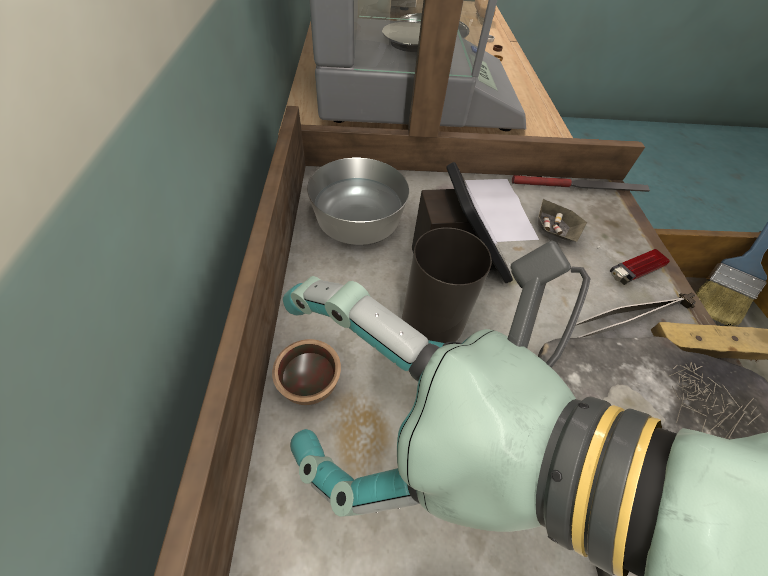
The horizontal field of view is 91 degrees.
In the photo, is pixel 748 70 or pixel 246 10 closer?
pixel 246 10

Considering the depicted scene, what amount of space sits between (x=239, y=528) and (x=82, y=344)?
186 mm

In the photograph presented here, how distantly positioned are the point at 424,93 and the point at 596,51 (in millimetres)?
2145

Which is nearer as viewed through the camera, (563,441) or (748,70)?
(563,441)

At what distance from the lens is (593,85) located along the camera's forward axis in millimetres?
2157

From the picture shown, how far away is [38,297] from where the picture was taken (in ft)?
0.508

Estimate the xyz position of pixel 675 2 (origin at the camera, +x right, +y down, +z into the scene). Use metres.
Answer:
(1.424, -1.394, 1.850)

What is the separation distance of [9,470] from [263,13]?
528 millimetres

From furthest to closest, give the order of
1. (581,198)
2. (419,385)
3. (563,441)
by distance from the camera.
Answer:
1. (581,198)
2. (419,385)
3. (563,441)

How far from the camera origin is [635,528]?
12.3 cm

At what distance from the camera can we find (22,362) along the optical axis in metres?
0.148

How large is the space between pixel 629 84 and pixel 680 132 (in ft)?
1.508

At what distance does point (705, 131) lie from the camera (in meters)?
2.301

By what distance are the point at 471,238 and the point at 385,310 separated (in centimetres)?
18.1

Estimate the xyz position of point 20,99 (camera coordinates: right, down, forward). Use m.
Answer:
(-0.139, -0.072, 0.145)

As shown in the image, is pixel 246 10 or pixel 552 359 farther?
pixel 246 10

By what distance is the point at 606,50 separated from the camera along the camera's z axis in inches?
79.30

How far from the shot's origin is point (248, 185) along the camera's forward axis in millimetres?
431

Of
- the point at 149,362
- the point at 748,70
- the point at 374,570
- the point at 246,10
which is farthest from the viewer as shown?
the point at 748,70

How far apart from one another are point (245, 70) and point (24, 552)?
16.84 inches

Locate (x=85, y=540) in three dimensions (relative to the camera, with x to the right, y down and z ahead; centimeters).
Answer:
(-14.6, 12.4, 18.6)

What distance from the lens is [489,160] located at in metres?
0.553

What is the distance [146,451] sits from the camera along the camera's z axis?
0.237 metres
